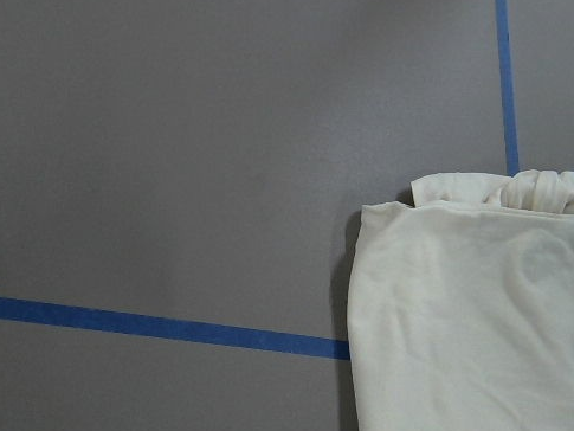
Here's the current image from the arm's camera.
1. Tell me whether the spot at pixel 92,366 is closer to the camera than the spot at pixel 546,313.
yes
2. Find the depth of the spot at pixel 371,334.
~11.6 inches
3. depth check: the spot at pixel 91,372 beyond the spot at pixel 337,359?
no
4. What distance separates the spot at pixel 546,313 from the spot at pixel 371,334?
~4.5 inches
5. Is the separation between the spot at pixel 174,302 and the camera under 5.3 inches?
no
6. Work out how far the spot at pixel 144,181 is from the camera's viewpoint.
~11.5 inches
